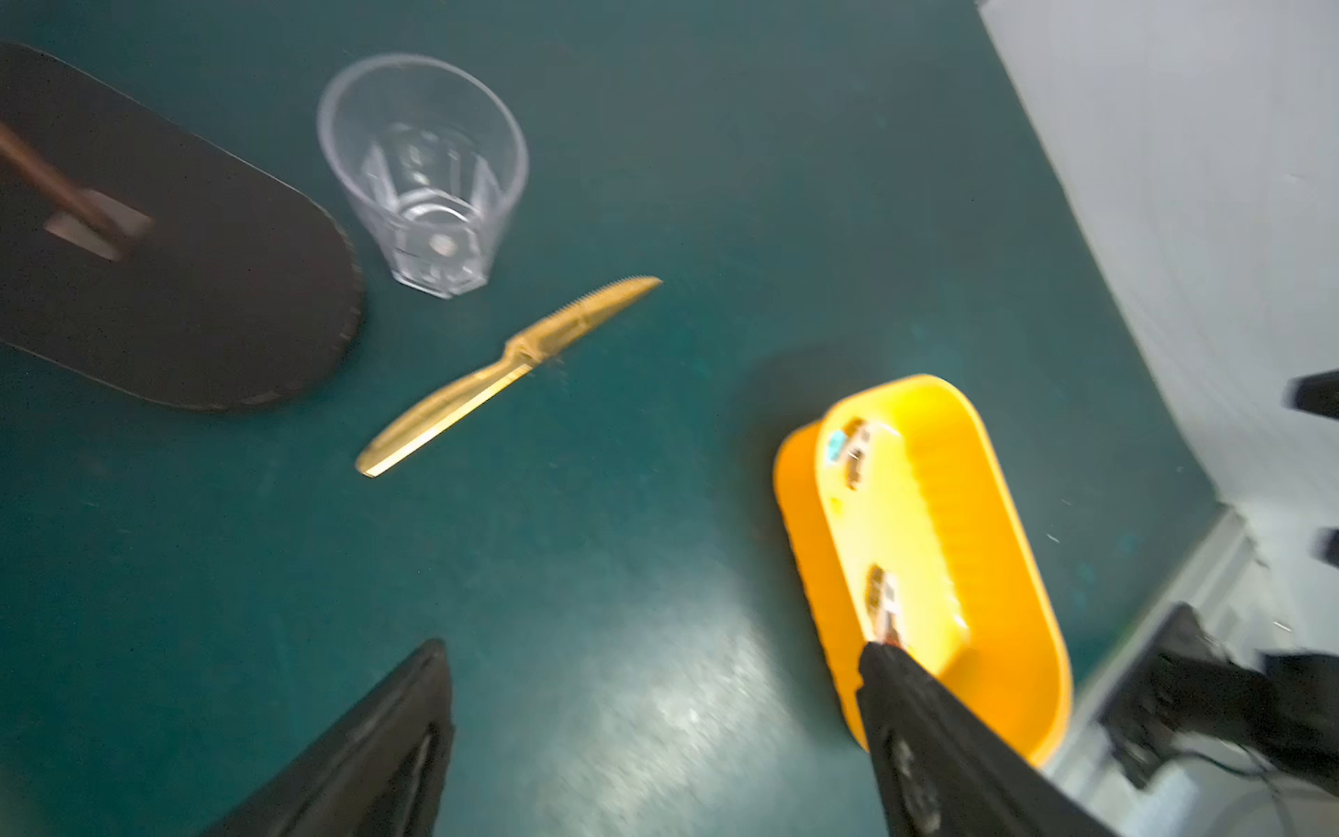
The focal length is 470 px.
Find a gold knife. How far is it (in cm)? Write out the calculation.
Position in the image: (569, 323)
Edge pixels: (356, 466), (635, 276)
Size in pixels = sqrt((635 - 356)^2 + (466 - 276)^2) = 338 px
Real size: about 20.3 cm
Distance from the camera = focal length * real size / size in pixels = 470 * 20.3 / 338 = 28.2 cm
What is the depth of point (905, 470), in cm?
39.2
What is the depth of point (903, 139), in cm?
49.4
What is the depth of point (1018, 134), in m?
0.59
